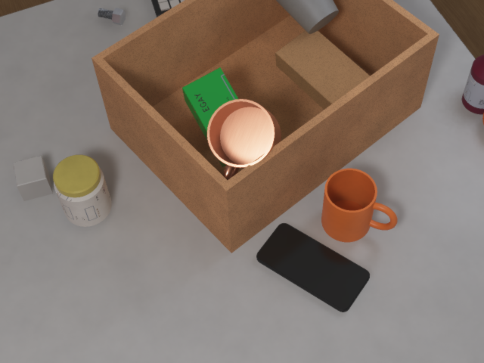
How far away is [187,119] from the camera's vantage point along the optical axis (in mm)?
1310

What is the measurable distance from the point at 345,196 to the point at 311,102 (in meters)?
0.19

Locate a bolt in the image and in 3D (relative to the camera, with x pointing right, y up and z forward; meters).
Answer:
[113,15], at (-0.223, 0.288, 1.412)

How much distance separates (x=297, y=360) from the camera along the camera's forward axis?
1.09 meters

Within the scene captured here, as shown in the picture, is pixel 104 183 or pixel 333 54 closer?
pixel 104 183

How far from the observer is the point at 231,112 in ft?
3.70

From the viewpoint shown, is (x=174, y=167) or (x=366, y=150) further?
(x=366, y=150)

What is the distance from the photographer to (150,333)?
1.12 m

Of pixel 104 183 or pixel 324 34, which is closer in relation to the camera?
pixel 104 183

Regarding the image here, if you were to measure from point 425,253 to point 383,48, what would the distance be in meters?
0.33

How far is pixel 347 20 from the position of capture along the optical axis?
1313mm

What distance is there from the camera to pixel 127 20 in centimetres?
143.4

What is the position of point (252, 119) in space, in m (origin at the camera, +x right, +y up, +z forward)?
(0.014, 0.086, 1.131)

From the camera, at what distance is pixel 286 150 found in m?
1.08

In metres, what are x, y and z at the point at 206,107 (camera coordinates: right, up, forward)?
(-0.050, 0.105, 1.160)

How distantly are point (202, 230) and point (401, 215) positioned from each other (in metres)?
0.29

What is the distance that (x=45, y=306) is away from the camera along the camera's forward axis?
114.2 cm

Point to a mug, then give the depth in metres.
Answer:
(352, 197), 1.208 metres

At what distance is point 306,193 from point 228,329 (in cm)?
24.3
